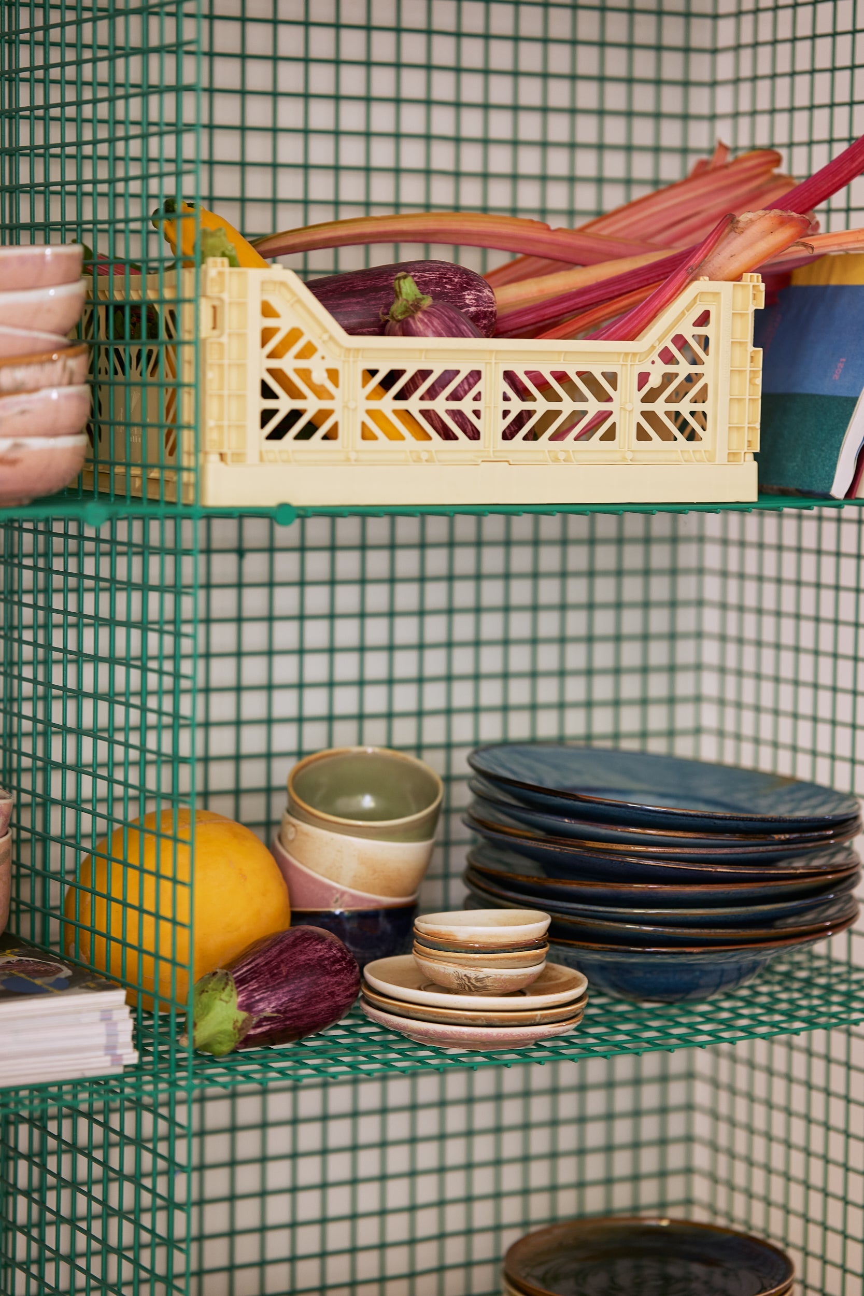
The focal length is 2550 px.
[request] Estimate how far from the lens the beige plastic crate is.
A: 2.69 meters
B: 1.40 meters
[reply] B
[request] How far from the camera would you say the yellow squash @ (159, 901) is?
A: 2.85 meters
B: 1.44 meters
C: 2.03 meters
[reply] B
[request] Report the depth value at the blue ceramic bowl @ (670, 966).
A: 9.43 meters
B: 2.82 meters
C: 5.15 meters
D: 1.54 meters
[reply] D
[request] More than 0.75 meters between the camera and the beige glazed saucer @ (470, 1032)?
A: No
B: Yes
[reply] B
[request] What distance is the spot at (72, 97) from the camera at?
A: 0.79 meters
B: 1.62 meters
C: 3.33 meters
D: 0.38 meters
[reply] B
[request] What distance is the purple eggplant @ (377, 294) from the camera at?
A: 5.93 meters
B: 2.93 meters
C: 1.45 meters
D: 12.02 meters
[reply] C
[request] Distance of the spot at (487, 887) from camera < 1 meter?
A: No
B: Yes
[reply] A
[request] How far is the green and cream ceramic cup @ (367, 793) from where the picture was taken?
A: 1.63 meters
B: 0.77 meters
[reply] A
